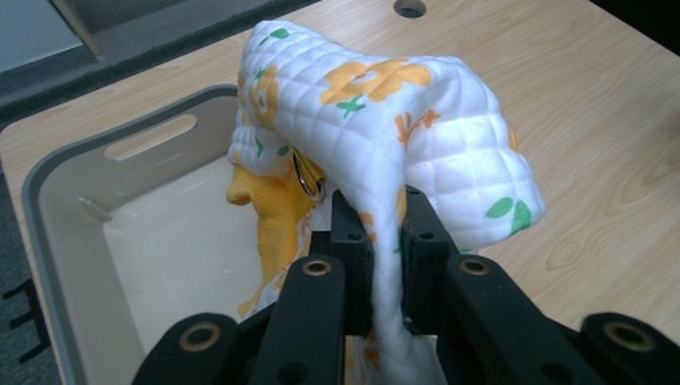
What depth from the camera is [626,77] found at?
1.509ft

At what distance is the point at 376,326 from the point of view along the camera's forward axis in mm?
85

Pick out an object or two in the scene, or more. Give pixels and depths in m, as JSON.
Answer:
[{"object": "grey bin", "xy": [72, 199], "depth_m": 0.301}, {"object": "white quilted cloth", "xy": [385, 121], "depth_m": 0.090}]

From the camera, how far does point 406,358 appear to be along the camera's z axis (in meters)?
0.085

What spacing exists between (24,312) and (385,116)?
3.762 feet

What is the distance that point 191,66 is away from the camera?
1.467 ft

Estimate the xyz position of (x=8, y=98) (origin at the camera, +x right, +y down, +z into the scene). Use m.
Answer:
(-1.087, -0.309, 1.135)

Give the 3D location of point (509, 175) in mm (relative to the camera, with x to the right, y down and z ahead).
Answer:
(52, -5, 106)

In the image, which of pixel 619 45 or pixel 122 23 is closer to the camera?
pixel 619 45

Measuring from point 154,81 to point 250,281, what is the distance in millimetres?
291

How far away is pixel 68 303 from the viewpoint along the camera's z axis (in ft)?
0.769

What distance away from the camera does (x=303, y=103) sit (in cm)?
10.9

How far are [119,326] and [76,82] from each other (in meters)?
1.281

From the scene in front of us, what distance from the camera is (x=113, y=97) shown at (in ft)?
1.382

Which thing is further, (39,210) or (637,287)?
(637,287)

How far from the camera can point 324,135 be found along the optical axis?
9.8 cm

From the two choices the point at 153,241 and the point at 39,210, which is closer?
the point at 39,210

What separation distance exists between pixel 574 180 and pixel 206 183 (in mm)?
402
